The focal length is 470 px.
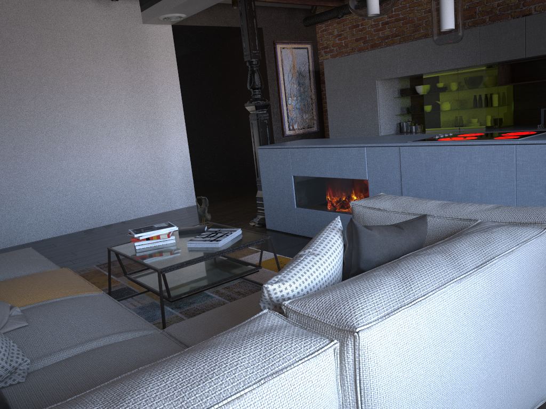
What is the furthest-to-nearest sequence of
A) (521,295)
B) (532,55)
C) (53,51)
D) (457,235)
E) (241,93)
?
(241,93)
(53,51)
(532,55)
(457,235)
(521,295)

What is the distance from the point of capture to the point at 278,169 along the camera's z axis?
4423mm

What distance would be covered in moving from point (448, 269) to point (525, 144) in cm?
166

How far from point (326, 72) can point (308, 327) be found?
6112 millimetres

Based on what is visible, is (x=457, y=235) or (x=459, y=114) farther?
(x=459, y=114)

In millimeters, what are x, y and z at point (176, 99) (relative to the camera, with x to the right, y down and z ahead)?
(-1295, -1450, 6325)

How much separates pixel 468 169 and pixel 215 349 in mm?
2416

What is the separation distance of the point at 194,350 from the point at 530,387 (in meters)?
1.18

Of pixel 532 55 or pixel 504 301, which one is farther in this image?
pixel 532 55

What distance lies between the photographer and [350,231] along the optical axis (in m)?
1.53

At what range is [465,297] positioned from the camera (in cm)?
131

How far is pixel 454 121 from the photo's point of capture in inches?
228

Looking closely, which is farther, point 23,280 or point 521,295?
point 23,280

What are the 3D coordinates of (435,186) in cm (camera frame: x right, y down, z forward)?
(108, -14, 314)

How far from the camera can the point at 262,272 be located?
3.45 meters

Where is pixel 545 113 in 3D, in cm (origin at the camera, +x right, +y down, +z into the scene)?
(306, -106, 530)

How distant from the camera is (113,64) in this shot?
577cm

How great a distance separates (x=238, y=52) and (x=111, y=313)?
6435mm

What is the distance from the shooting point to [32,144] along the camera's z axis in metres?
5.30

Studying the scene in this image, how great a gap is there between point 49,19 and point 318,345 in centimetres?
556

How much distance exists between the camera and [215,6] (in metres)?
6.57

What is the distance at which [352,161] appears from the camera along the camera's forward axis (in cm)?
367

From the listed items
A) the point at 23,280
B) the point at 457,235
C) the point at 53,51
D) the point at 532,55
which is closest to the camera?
the point at 457,235
